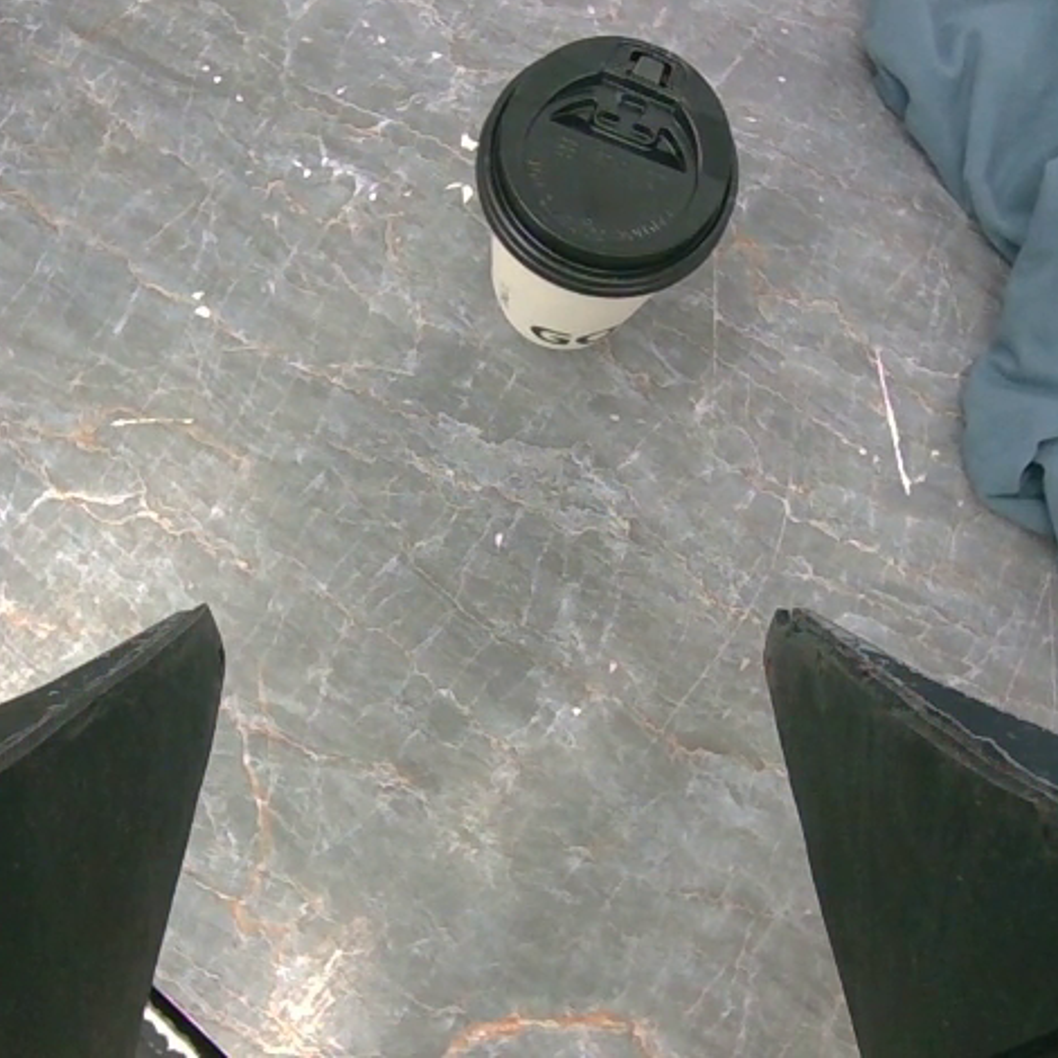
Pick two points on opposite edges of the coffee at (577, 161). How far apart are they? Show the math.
Actual span ≈ 8.6 cm
Endpoints: (515, 78), (670, 285)
Span in the image = √((670 − 515)² + (285 − 78)²) = 259 px
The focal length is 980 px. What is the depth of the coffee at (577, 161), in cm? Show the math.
Distance from the camera = focal length × actual span / span in the image = 980 × 8.6 / 259 = 32.5 cm
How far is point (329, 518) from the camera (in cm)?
41.4
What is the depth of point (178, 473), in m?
0.411
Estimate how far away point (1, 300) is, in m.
0.416
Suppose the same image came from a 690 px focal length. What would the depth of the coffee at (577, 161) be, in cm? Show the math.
Distance from the camera = focal length × actual span / span in the image = 690 × 8.6 / 259 = 22.9 cm
